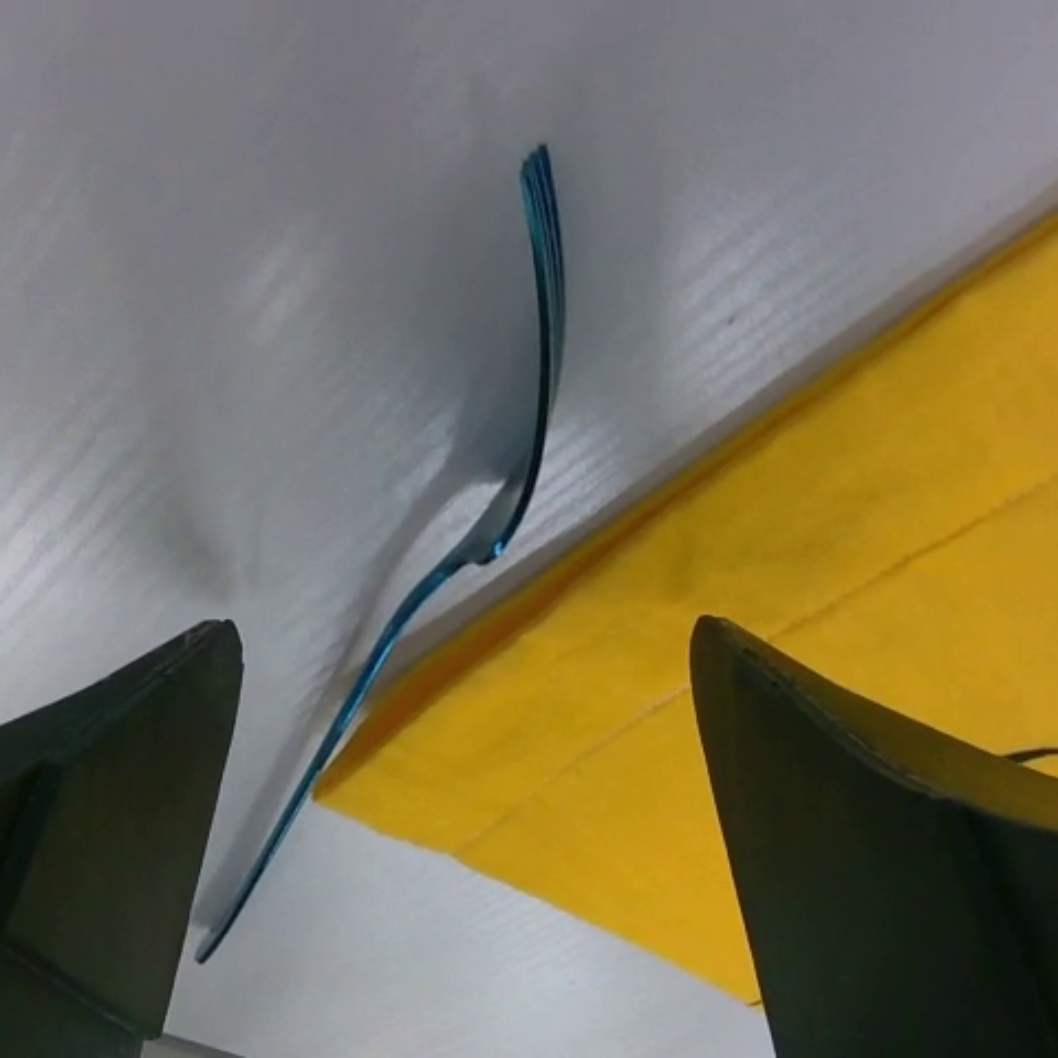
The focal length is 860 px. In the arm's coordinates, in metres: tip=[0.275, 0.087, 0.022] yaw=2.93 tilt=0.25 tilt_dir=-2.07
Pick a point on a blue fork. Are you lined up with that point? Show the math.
Blue fork: pixel (497, 527)
Spot straight below the gripper: (459, 606)
Gap right in the picture: about 0.006 m
Gap up in the picture: about 0.018 m
Picture right, in the arm's axes = (cos(yaw), sin(yaw)) = (cos(2.93), sin(2.93)) = (-0.978, 0.210)
Picture up, in the arm's axes = (-sin(yaw), cos(yaw)) = (-0.210, -0.978)
Move = gap right * picture right + gap up * picture up = 0.006 * (-0.978, 0.210) + 0.018 * (-0.210, -0.978) = (-0.010, -0.016) m
New position = tip + move = (0.275, 0.087) + (-0.010, -0.016) = (0.265, 0.071) m
Length of the move = sqrt((-0.010)^2 + (-0.016)^2) = 0.019 m
Lined up (within 0.02 m)? 0.019 < 0.02, so yes
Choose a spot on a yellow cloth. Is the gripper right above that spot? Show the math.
Yellow cloth: pixel (926, 527)
Spot straight below the gripper: (459, 606)
Gap right in the picture: about 0.080 m
Gap up in the picture: about 0.017 m
Picture right, in the arm's axes = (cos(yaw), sin(yaw)) = (cos(2.93), sin(2.93)) = (-0.978, 0.210)
Picture up, in the arm's axes = (-sin(yaw), cos(yaw)) = (-0.210, -0.978)
Move = gap right * picture right + gap up * picture up = 0.080 * (-0.978, 0.210) + 0.017 * (-0.210, -0.978) = (-0.082, 0.000) m
New position = tip + move = (0.275, 0.087) + (-0.082, 0.000) = (0.193, 0.087) m
Length of the move = sqrt((-0.082)^2 + 0.000^2) = 0.082 m
Lined up (within 0.02 m)? 0.082 >= 0.02, so no
